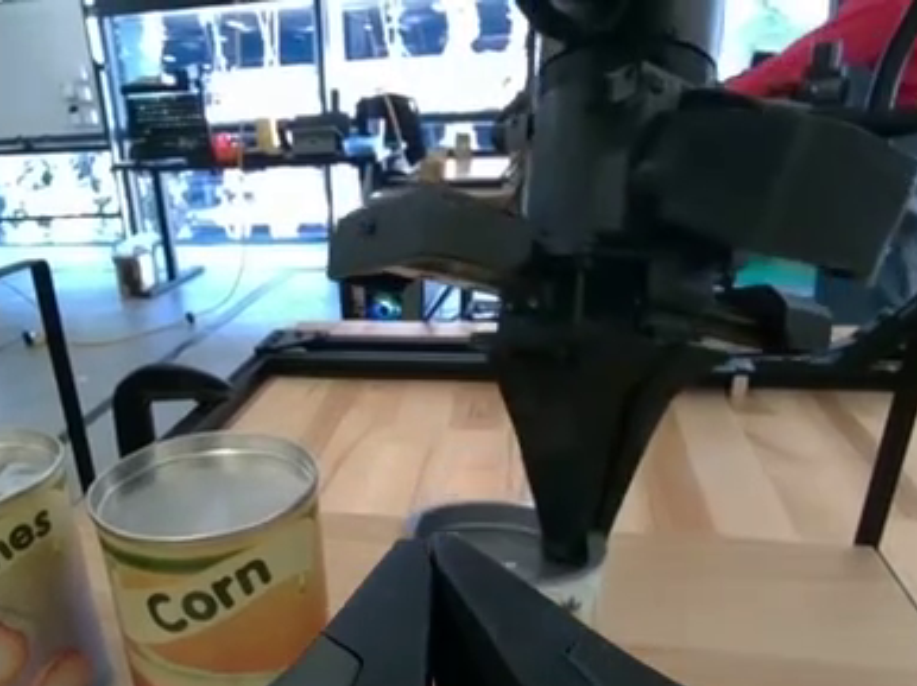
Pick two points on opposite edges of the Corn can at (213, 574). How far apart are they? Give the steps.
Actual size ≈ 6.0 cm
Edge pixels: (111, 582), (321, 566)
Size in the image = √((321 − 111)² + (582 − 566)²) = 211 px
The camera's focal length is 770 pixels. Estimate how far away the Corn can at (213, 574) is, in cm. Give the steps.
Distance = focal length × actual size / size in the image = 770 × 6.0 / 211 = 21.9 cm
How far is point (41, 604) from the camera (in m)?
0.247
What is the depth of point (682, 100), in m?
0.218
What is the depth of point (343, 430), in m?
0.609
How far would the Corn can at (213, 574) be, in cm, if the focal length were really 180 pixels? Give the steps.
Distance = focal length × actual size / size in the image = 180 × 6.0 / 211 = 5.1 cm
